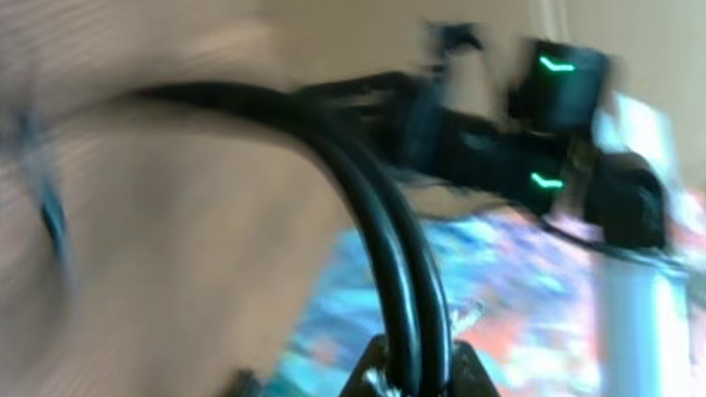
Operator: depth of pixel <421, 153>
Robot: about 412 mm
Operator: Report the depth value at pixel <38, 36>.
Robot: about 530 mm
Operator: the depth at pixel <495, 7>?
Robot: about 811 mm
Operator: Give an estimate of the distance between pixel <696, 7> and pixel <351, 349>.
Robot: about 990 mm
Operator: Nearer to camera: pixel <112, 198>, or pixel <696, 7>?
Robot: pixel <112, 198>
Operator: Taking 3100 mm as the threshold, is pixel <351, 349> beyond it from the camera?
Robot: nope
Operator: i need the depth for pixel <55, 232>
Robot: about 526 mm
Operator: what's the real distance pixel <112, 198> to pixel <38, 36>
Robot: about 161 mm
